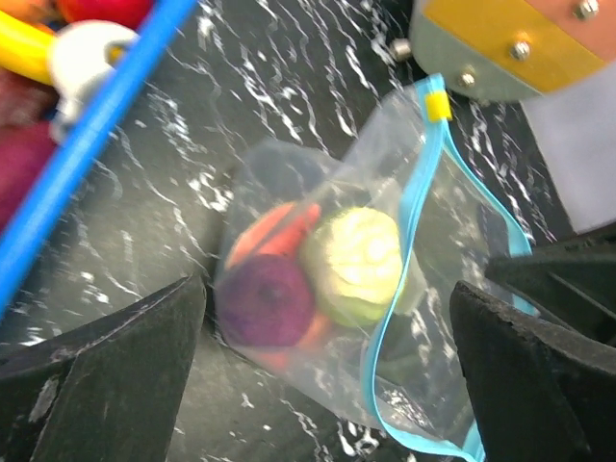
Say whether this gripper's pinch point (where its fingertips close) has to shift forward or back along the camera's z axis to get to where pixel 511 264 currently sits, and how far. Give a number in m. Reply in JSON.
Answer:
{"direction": "forward", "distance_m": 0.102}

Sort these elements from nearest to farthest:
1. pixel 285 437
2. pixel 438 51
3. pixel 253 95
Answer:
pixel 285 437 < pixel 253 95 < pixel 438 51

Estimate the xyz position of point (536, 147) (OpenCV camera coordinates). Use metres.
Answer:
(0.378, -0.138, 0.665)

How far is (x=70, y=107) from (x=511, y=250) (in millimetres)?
306

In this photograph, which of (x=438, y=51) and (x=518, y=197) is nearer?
(x=438, y=51)

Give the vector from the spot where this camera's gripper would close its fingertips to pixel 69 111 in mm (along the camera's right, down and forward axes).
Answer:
(-165, -100, 136)

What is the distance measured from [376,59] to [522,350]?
51.4cm

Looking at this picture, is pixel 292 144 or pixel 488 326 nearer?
pixel 488 326

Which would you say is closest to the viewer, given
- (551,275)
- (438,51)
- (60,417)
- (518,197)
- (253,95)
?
(60,417)

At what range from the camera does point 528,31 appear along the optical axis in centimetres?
43.4

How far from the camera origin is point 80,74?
0.30 metres

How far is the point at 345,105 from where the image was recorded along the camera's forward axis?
1.652 feet

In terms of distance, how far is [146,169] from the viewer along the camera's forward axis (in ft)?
1.29

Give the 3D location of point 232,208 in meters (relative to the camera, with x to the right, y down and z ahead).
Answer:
(-0.075, -0.023, 0.424)

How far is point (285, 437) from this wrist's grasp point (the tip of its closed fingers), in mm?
327

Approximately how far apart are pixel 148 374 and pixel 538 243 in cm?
66.7

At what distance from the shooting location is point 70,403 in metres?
0.08

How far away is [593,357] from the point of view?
75 millimetres

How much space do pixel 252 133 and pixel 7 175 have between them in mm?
225

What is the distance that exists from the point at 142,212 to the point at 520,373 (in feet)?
1.18

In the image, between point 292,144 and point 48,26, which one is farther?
point 292,144

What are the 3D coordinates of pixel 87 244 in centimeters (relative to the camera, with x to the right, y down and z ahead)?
(-18.8, 1.2, 36.4)

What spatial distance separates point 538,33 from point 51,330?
55.1cm

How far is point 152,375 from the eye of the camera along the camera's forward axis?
111 millimetres

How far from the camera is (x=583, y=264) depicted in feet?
0.75

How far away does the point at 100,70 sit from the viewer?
0.969 ft

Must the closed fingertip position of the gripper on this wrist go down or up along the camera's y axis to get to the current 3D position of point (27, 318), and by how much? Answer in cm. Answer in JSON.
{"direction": "down", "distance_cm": 4.9}
